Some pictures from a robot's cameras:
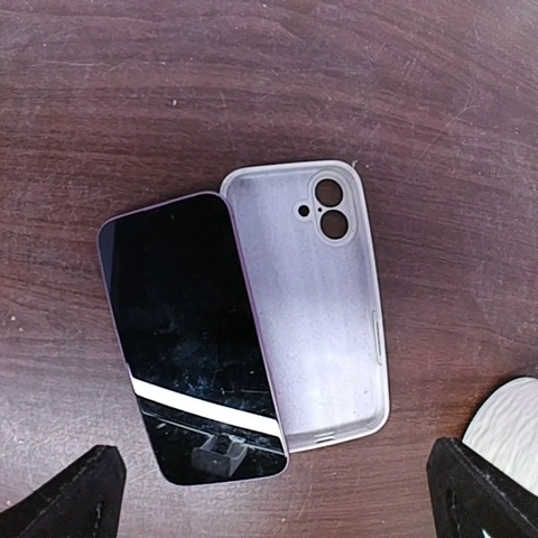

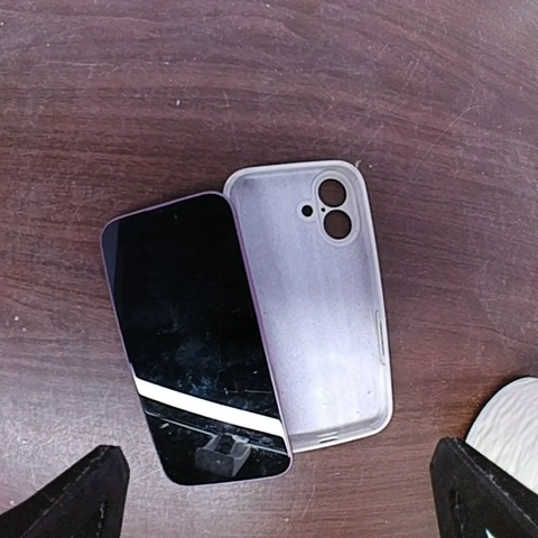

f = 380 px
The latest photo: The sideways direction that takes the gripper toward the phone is left.
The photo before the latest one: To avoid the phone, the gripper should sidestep right.
